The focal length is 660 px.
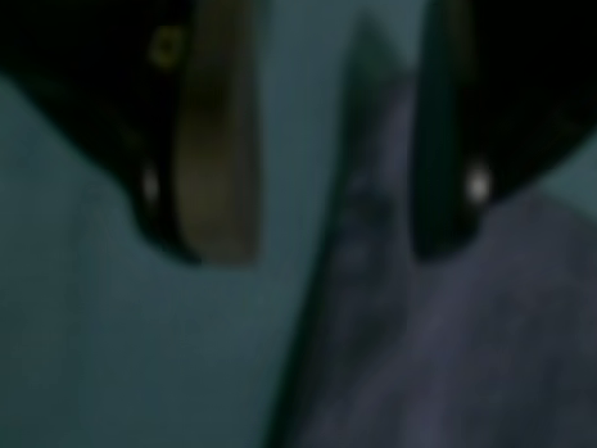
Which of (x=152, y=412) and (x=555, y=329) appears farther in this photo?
(x=555, y=329)

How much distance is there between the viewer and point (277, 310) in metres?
0.143

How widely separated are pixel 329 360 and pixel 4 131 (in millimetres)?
79

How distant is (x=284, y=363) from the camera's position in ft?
0.459

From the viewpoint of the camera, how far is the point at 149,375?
0.125m

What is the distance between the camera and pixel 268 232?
0.147 metres

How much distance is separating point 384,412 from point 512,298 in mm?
60

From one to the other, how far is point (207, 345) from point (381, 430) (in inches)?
1.69

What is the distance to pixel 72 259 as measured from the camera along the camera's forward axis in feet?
0.403

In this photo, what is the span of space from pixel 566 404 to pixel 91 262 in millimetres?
131

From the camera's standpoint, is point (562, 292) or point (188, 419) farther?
point (562, 292)

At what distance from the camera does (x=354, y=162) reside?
0.169 m

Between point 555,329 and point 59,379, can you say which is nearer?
point 59,379

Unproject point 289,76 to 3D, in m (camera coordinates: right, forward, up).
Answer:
(-0.003, 0.165, 0.038)

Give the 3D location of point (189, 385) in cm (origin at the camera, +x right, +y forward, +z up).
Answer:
(-2.0, 12.8, -3.0)

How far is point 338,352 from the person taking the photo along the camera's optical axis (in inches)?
5.77

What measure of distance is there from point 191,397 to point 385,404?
0.044 metres

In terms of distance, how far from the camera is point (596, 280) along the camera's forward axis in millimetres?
212

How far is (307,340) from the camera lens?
0.474ft

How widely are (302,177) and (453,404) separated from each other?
6.4cm

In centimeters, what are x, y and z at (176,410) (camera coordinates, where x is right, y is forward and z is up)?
(-2.2, 12.5, -3.3)
